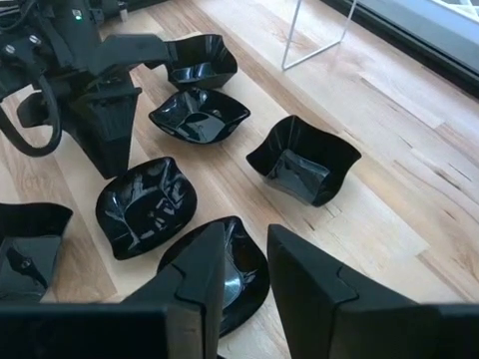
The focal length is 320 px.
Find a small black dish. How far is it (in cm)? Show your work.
Location: (148, 200)
Edge pixels: (101, 229), (190, 184)
Apparent size = sqrt((190 - 101)^2 + (229 - 184)^2) = 100 px
True size: about 8.7 cm
Distance = focal length * true size / apparent size = 320 * 8.7 / 100 = 27.8 cm
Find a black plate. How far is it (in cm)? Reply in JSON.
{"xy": [1, 262], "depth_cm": 25.2}
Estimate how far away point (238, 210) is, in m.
0.311
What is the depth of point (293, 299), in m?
0.080
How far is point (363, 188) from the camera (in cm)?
32.6
